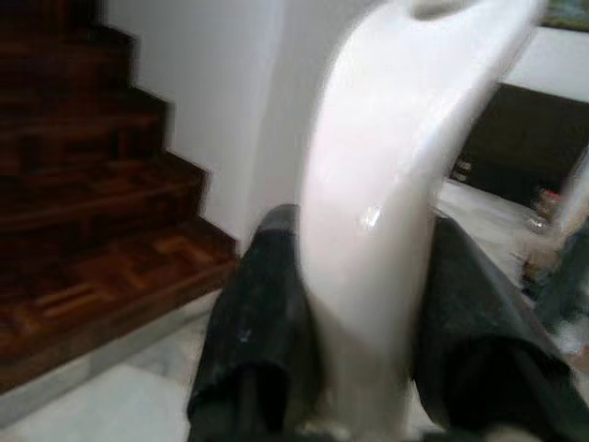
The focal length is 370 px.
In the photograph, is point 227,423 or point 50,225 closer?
point 227,423

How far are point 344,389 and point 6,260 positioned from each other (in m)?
1.076

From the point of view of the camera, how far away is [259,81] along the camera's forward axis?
987 mm

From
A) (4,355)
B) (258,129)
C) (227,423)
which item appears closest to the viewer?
(227,423)

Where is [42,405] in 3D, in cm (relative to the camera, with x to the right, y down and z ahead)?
(-57.0, 42.9, 83.9)

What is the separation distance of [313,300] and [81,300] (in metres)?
0.987

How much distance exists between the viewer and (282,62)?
97.3 cm

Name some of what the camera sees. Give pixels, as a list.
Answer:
- dustpan [405,157]

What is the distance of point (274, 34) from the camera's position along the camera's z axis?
927 mm

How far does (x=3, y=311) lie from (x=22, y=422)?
0.245 metres

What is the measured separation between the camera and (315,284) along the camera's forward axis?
61 millimetres

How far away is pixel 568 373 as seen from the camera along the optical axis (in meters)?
0.073

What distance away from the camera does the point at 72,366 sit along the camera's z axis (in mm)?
854

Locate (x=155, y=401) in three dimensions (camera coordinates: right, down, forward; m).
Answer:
(-0.339, 0.448, 0.894)

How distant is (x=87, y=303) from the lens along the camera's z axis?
0.883 metres

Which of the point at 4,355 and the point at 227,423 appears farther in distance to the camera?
the point at 4,355

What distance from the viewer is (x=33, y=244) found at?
909 millimetres
